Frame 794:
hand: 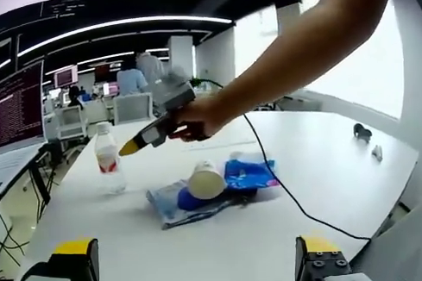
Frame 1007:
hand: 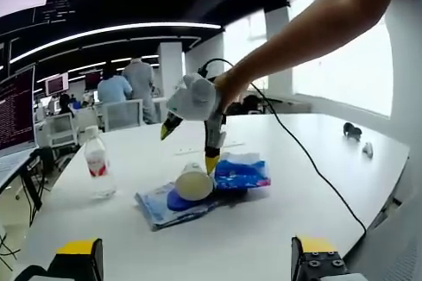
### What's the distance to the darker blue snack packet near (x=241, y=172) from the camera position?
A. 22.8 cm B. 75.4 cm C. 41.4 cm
C

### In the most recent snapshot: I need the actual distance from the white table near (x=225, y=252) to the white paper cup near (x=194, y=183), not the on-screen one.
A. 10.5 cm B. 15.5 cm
B

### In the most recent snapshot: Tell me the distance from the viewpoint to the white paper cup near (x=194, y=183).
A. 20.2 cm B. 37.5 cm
B

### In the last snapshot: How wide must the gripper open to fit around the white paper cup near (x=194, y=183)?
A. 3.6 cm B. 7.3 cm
B

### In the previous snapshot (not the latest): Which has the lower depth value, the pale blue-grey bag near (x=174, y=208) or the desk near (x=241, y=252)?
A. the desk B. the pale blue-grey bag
A

